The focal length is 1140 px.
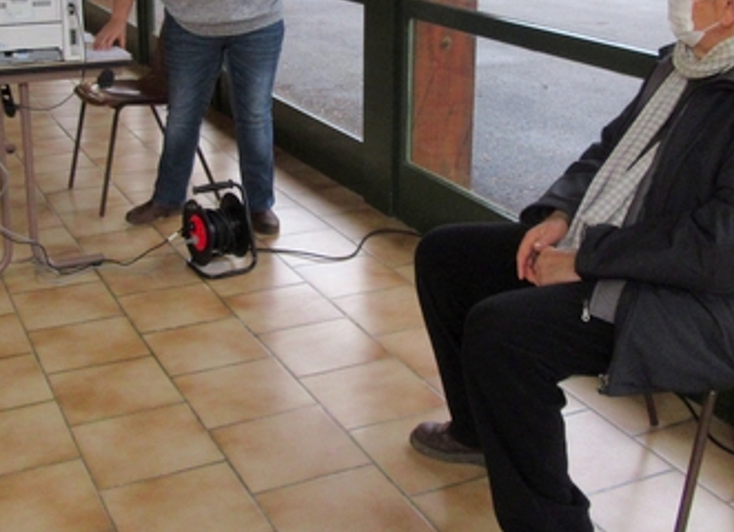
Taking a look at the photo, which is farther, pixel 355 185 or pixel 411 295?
pixel 355 185

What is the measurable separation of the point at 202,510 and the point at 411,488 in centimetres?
43

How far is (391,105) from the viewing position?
157 inches

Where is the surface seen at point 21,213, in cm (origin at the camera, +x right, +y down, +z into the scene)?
(-127, -19, 416)

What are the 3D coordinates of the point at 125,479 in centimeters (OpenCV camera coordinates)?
(-51, 45, 242)

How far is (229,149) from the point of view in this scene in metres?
4.96

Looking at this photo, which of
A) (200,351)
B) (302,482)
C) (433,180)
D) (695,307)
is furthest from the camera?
(433,180)

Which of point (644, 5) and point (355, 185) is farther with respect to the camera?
point (355, 185)

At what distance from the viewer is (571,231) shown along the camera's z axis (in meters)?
2.08

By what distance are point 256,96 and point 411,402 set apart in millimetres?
1459

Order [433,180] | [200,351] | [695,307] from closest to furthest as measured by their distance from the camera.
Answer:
[695,307] → [200,351] → [433,180]

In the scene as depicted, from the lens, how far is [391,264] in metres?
3.63

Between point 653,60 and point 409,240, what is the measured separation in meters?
1.36

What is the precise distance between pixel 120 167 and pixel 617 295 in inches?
128

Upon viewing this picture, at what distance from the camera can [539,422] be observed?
74.7 inches

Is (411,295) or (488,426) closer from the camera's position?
(488,426)

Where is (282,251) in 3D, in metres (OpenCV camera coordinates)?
(-0.28, -0.05, 3.73)

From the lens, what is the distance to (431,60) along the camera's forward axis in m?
3.85

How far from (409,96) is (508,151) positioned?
1.73ft

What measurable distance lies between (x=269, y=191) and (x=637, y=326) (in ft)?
7.57

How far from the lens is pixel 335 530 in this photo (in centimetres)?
224

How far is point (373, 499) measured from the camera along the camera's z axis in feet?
7.68

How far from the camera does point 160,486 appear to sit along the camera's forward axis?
239 cm
